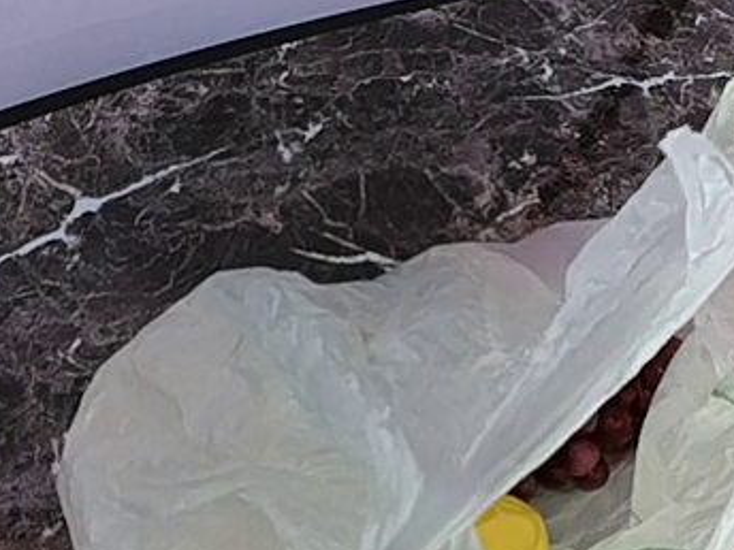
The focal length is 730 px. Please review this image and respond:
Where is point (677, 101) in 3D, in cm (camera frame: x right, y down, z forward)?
(27.9, -15.2, 60.3)

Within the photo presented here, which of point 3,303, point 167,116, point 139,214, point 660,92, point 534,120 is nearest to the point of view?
point 3,303

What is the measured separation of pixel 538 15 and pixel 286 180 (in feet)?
1.026

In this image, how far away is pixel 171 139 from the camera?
1.525ft

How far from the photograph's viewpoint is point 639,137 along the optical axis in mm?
563

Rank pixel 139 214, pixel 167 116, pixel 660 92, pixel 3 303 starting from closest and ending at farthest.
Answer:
pixel 3 303, pixel 139 214, pixel 167 116, pixel 660 92

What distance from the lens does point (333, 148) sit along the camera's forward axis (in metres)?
0.489

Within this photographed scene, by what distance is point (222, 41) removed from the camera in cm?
54.6

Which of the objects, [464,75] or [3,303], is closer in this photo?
[3,303]

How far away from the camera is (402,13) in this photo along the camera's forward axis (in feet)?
1.914

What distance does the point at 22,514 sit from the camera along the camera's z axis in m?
0.326

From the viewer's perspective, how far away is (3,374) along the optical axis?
0.361 metres

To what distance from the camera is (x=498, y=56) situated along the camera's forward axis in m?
0.578

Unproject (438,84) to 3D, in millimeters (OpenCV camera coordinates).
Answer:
(55, -145, 544)

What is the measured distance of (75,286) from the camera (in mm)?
397

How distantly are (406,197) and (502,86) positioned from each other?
0.492ft

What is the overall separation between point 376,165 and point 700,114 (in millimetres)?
323

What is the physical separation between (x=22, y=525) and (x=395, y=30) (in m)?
0.450

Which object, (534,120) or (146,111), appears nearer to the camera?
(146,111)

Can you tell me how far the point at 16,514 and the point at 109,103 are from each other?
280 millimetres

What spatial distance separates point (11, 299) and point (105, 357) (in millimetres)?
67

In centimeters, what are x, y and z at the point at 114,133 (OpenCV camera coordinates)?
(-16.7, -9.2, 45.8)

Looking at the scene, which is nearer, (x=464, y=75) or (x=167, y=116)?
(x=167, y=116)
